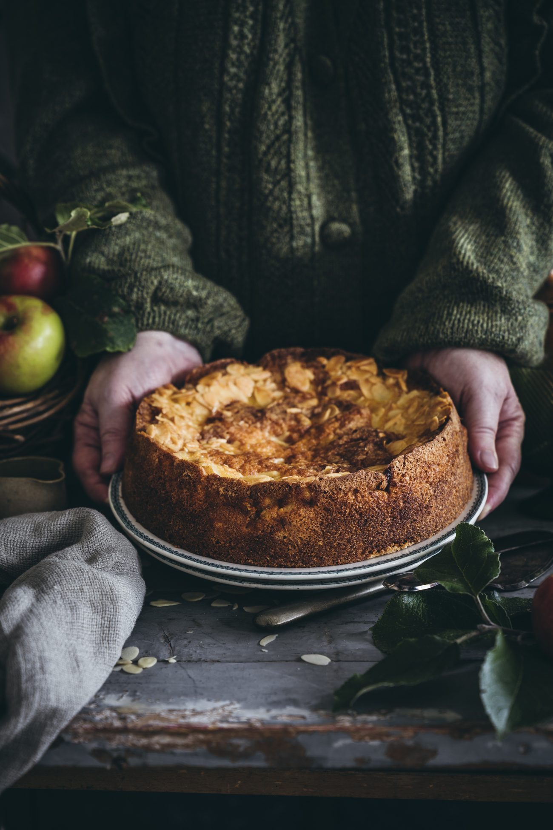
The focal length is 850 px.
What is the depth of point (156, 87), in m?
0.882
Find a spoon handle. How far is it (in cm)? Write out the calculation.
Position in the image: (317, 604)
Opposite edges: (255, 622), (383, 586)
Span in pixels = √((383 - 255)² + (622 - 586)²) = 133 px
Real span ≈ 9.5 cm
Depth = focal length · real span / span in pixels = 850 · 9.5 / 133 = 60.7 cm
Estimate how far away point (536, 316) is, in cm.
79.6
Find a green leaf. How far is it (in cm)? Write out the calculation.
Position in the image: (402, 668)
Opposite edges: (334, 696), (457, 645)
Span in pixels = √((457 - 334)² + (696 - 645)²) = 133 px
Real span ≈ 8.1 cm
Depth = focal length · real span / span in pixels = 850 · 8.1 / 133 = 51.8 cm
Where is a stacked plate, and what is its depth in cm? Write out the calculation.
Position in the image: (292, 573)
Opposite edges: (139, 547), (474, 520)
Span in pixels = √((474 - 139)² + (547 - 520)²) = 336 px
Real span ≈ 24.3 cm
Depth = focal length · real span / span in pixels = 850 · 24.3 / 336 = 61.5 cm
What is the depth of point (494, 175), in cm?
84.6
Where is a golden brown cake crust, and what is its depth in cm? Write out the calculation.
Position in the image: (312, 489)
Opposite edges: (123, 484), (468, 462)
Span in pixels = √((468 - 123)² + (484 - 462)²) = 346 px
Real span ≈ 25.7 cm
Depth = focal length · real span / span in pixels = 850 · 25.7 / 346 = 63.1 cm
